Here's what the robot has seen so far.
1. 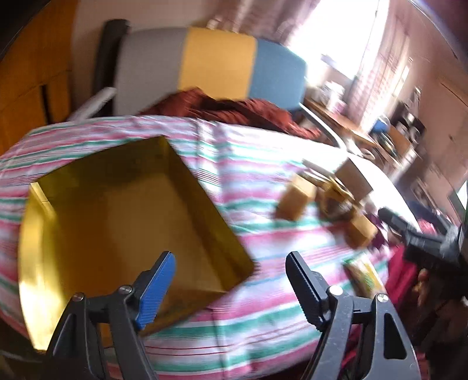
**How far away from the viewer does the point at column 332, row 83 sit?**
1009 millimetres

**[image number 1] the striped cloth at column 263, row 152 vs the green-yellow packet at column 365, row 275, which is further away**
the striped cloth

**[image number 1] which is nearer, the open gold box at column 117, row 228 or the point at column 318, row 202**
the open gold box at column 117, row 228

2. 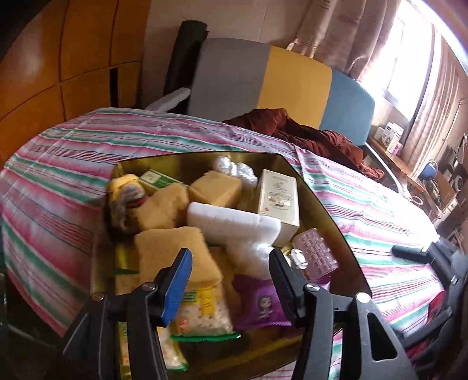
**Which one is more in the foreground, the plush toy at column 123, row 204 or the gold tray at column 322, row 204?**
the plush toy

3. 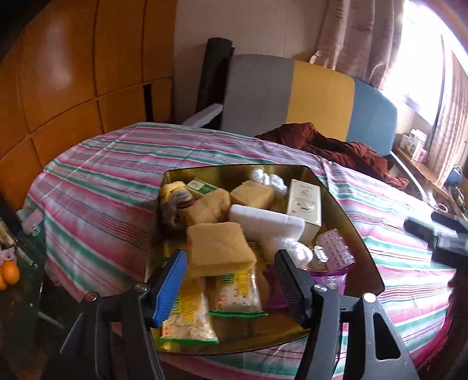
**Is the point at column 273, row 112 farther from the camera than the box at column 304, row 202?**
yes

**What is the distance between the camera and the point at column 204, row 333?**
144 millimetres

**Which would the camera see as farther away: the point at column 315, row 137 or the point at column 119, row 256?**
the point at column 315, row 137

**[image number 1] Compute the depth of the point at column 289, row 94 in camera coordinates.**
915 millimetres

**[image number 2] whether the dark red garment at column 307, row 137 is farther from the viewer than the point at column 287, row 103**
no

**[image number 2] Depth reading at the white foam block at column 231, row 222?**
177 millimetres

